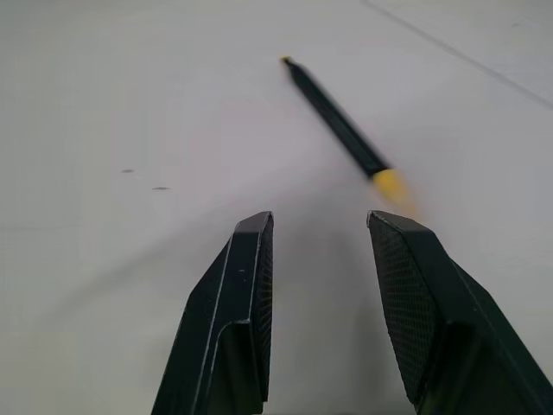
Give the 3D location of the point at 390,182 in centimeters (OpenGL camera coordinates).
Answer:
(5.1, 1.0, -14.8)

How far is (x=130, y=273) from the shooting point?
12.9cm

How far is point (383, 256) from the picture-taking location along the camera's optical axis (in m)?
0.09

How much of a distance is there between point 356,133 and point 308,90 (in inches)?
1.54

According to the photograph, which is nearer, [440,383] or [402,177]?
[440,383]

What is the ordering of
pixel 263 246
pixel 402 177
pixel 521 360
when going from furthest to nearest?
pixel 402 177, pixel 263 246, pixel 521 360

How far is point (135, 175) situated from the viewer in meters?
0.16

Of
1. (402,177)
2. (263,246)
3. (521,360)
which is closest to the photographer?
(521,360)

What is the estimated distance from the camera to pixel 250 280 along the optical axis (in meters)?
0.07

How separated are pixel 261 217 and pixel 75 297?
3.25 inches

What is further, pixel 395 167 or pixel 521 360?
pixel 395 167

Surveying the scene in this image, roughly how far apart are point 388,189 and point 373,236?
57 millimetres

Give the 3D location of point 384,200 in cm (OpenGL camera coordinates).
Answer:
(4.7, 0.3, -14.5)

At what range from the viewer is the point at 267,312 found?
75mm

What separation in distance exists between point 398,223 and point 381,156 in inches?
3.22

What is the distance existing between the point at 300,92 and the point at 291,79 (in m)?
0.01

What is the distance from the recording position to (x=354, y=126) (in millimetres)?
168

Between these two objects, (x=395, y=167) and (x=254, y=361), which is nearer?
(x=254, y=361)

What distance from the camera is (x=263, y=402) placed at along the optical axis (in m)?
0.07

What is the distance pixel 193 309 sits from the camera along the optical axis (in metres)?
0.06

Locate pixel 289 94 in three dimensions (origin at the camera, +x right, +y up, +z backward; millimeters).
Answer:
(9, 61, -185)

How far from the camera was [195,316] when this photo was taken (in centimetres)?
6.2
